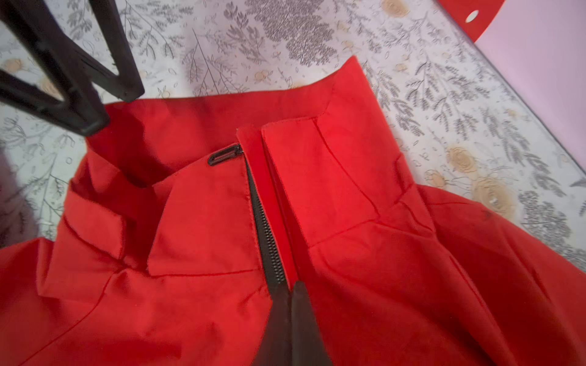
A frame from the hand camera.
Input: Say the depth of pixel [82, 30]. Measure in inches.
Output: about 9.1 inches
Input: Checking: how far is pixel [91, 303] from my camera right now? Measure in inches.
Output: about 4.9 inches
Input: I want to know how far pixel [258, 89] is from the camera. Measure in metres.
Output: about 0.219 metres
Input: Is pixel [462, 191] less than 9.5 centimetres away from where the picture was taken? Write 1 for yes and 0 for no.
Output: 0
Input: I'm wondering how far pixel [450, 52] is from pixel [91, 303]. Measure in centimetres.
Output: about 41.7 centimetres
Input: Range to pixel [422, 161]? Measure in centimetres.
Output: about 20.3 centimetres
